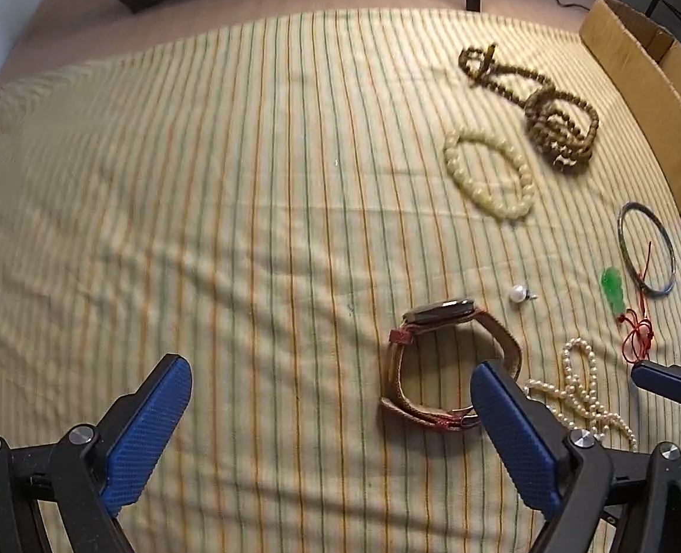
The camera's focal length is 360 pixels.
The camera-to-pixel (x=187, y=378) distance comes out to 0.110 m.
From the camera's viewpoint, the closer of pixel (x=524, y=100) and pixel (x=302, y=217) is pixel (x=302, y=217).
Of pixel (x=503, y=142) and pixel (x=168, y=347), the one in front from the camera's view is pixel (x=168, y=347).
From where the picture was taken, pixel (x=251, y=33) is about 0.234 m away.
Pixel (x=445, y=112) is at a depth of 0.210 m.
